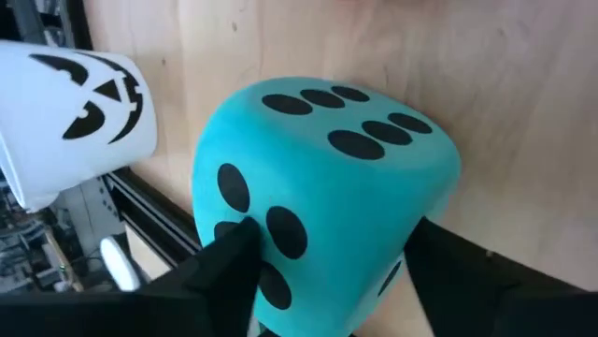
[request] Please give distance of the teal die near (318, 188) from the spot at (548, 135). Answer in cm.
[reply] The distance is about 8.4 centimetres.
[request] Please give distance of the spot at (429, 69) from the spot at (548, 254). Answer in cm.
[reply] The distance is about 8.2 centimetres.
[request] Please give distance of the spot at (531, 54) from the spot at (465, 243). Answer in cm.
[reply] The distance is about 6.8 centimetres.
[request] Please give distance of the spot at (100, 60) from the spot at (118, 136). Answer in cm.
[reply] The distance is about 6.5 centimetres.
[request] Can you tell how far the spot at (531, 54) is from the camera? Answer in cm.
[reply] About 9.7 centimetres from the camera.
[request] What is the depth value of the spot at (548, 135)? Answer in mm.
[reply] Roughly 100 millimetres.
